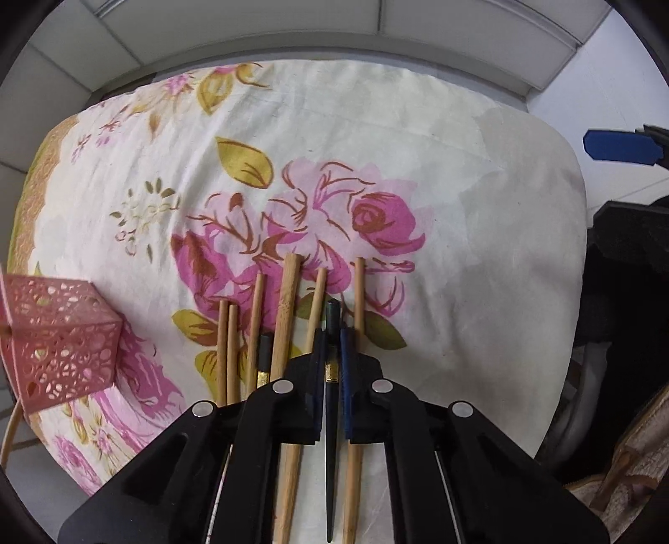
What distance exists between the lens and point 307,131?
0.450ft

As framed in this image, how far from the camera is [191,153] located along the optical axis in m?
0.144

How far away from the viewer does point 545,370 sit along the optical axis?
4.59 inches

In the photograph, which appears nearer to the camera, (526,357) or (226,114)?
(526,357)

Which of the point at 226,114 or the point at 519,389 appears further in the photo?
the point at 226,114

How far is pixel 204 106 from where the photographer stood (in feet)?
0.476

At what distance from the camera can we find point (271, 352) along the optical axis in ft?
0.426

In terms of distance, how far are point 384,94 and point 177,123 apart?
0.503 feet

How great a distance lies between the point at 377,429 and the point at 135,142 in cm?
25.9

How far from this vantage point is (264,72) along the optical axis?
0.470ft

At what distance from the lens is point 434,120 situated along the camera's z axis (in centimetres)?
13.0

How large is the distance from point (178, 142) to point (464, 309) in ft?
0.715

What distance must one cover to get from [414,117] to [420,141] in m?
0.018

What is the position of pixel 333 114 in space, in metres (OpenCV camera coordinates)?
(-0.001, -0.098, 0.136)

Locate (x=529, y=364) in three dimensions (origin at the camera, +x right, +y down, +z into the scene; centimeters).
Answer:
(12.1, 5.6, 11.8)

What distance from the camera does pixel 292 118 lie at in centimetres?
13.8

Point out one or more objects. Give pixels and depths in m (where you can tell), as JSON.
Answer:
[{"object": "gold band", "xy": [332, 371]}, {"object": "pink perforated square holder", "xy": [59, 335]}, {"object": "cream floral tablecloth", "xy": [481, 251], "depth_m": 0.126}]
